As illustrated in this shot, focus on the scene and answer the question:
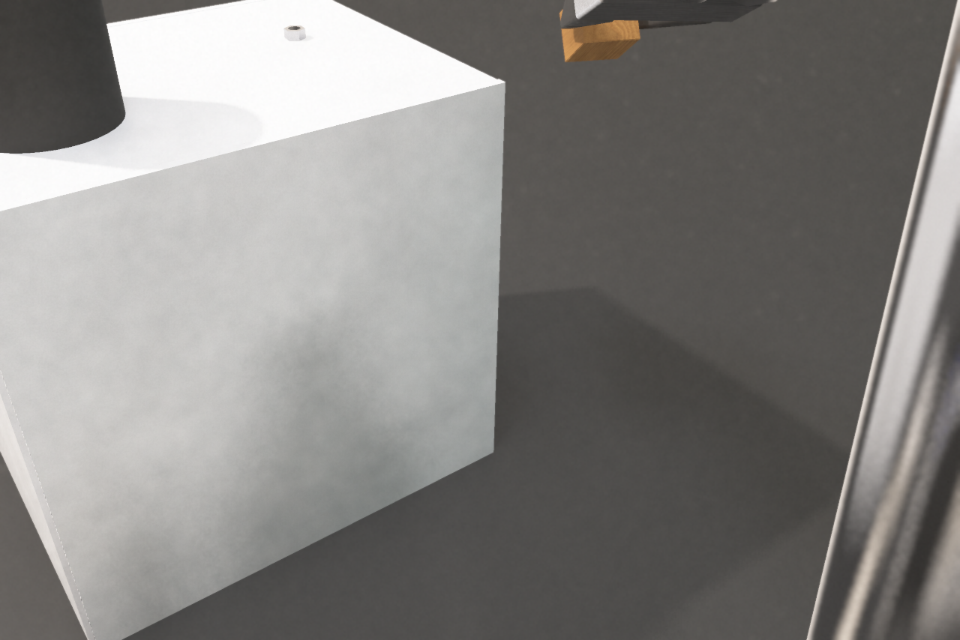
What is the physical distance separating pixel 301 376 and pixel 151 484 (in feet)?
0.36

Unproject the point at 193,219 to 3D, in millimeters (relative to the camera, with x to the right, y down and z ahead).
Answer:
(-151, -53, 487)

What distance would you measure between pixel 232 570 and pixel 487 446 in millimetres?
218

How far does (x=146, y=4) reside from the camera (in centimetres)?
175.3

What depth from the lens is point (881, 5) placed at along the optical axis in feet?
5.96

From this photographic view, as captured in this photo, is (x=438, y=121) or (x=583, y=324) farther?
(x=583, y=324)

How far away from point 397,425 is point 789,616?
0.973 feet

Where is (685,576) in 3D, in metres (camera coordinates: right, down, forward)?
(0.144, 0.179, 0.646)

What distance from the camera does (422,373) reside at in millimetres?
652

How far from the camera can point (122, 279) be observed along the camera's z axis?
47.8 cm

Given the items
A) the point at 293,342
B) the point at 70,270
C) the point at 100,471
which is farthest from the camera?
the point at 293,342

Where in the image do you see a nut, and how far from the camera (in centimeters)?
[295,33], 62.9 centimeters

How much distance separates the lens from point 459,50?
155.9 centimetres

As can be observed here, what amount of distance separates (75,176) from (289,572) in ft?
1.04

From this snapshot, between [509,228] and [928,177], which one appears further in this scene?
[509,228]

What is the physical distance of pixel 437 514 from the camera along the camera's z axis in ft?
2.27

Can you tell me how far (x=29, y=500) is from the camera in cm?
60.4

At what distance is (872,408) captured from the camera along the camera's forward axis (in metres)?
0.28
